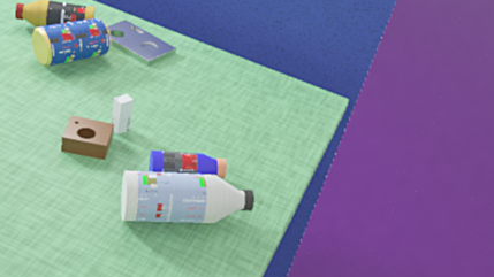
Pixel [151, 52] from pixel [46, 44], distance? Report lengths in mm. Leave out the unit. 204
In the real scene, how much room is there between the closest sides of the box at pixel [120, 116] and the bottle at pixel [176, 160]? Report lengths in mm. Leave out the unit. 85
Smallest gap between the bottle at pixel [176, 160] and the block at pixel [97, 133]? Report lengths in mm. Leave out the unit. 64
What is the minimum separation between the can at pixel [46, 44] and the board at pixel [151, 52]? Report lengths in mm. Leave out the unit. 29
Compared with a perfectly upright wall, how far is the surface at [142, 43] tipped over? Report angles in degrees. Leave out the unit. 85
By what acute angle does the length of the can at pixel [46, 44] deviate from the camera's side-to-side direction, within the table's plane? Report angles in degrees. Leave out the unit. 41
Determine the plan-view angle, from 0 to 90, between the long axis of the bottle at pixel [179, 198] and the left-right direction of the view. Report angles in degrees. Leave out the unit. 11
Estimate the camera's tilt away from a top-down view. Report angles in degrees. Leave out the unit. 55
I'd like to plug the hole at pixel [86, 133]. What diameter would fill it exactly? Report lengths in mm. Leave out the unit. 29
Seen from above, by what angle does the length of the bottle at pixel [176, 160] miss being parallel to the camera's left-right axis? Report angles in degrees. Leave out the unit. 11
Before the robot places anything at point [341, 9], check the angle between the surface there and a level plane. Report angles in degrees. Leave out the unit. 90
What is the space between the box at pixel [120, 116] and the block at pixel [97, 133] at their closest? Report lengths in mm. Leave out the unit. 11
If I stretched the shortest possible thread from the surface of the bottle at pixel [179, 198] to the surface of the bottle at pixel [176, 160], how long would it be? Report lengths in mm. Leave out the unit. 28
